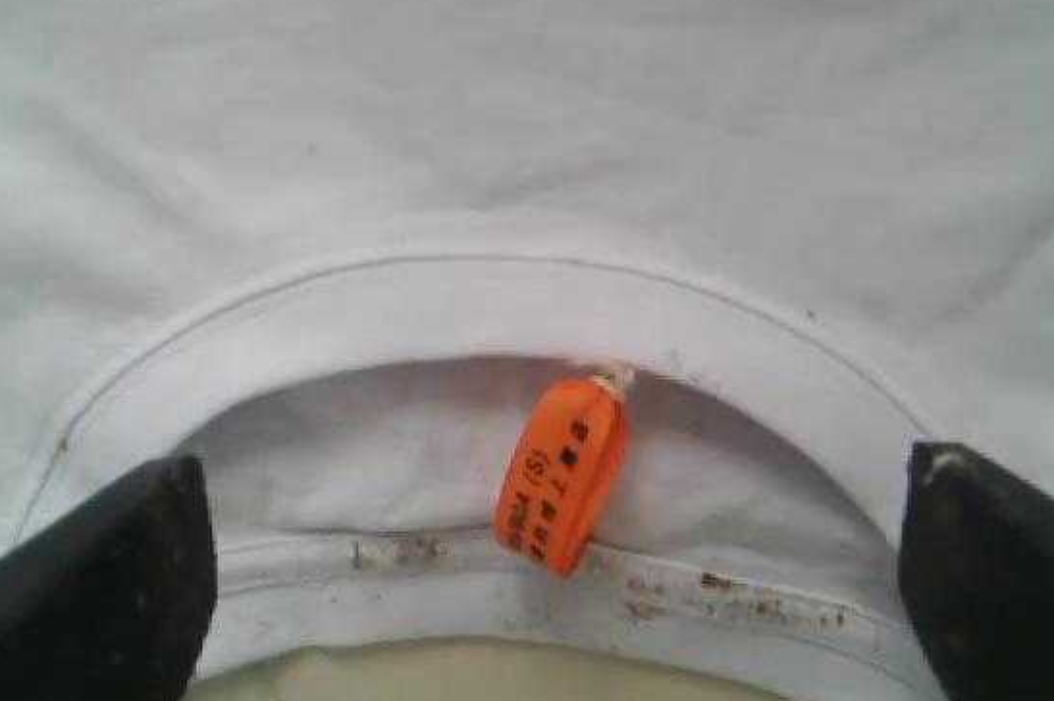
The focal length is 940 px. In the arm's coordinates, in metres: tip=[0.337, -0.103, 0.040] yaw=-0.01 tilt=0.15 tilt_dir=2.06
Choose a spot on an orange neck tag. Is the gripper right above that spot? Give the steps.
Orange neck tag: at (561, 472)
Spot straight below the gripper: (568, 417)
Error right in the image ≈ -0.001 m
Error up in the image ≈ -0.008 m
Image right, in the arm's axes = (cos(yaw), sin(yaw)) = (cos(-0.01), sin(-0.01)) = (1.000, -0.010)
Image up, in the arm's axes = (-sin(yaw), cos(yaw)) = (0.010, 1.000)
Move = error right × image right + error up × image up = -0.001 × (1.000, -0.010) + (-0.008) × (0.010, 1.000) = (-0.001, -0.008) m
Target = tip + move = (0.337, -0.103) + (-0.001, -0.008) = (0.336, -0.111) m
Distance to move = √((-0.001)² + (-0.008)²) = 0.008 m
Lined up (within 0.02 m)? 0.008 < 0.02, so yes
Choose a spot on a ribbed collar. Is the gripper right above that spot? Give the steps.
Ribbed collar: at (511, 301)
Spot straight below the gripper: (568, 417)
Error right in the image ≈ -0.011 m
Error up in the image ≈ 0.015 m
Image right, in the arm's axes = (cos(yaw), sin(yaw)) = (cos(-0.01), sin(-0.01)) = (1.000, -0.010)
Image up, in the arm's axes = (-sin(yaw), cos(yaw)) = (0.010, 1.000)
Move = error right × image right + error up × image up = -0.011 × (1.000, -0.010) + 0.015 × (0.010, 1.000) = (-0.011, 0.015) m
Target = tip + move = (0.337, -0.103) + (-0.011, 0.015) = (0.326, -0.088) m
Distance to move = √((-0.011)² + 0.015²) = 0.019 m
Lined up (within 0.02 m)? 0.019 < 0.02, so yes
